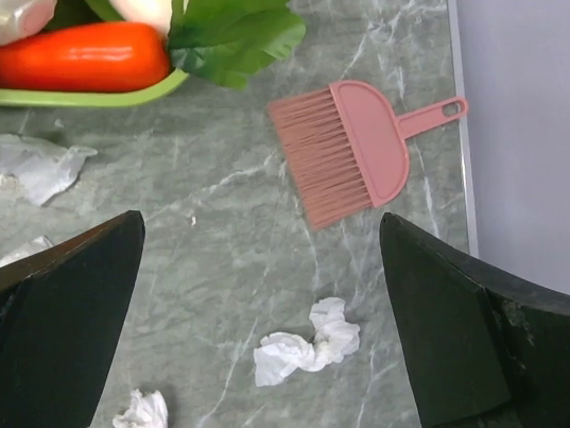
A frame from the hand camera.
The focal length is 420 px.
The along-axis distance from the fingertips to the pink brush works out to 174 mm.
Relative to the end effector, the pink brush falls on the right.
